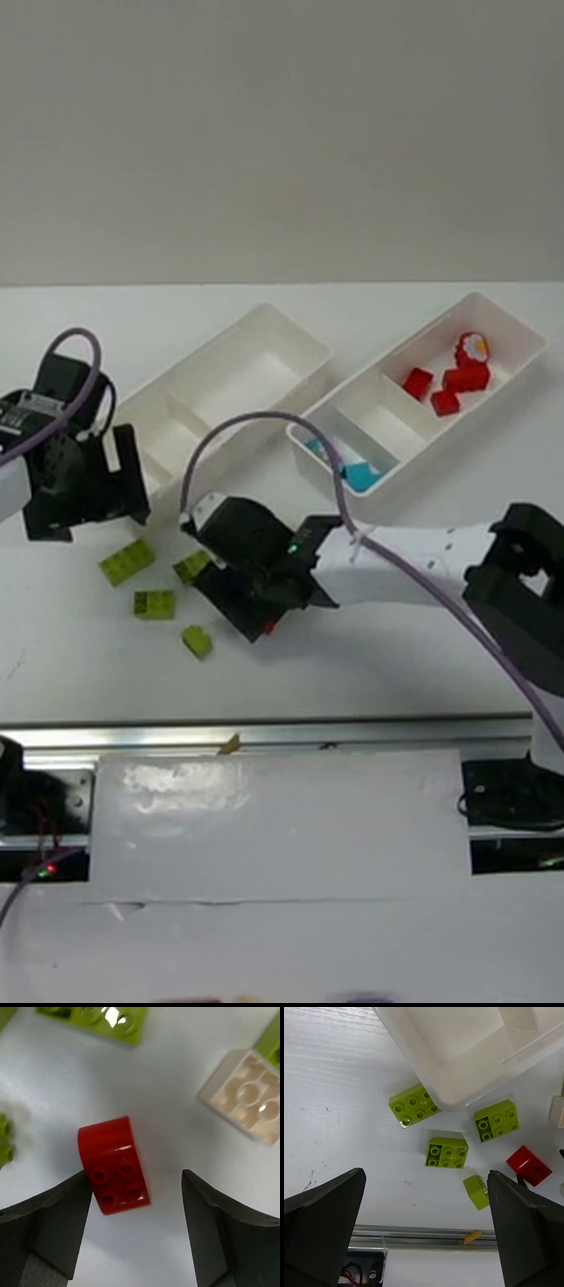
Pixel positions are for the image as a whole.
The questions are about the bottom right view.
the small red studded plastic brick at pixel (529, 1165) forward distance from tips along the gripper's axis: 91 millimeters
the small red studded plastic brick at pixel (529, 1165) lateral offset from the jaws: right 130 millimeters
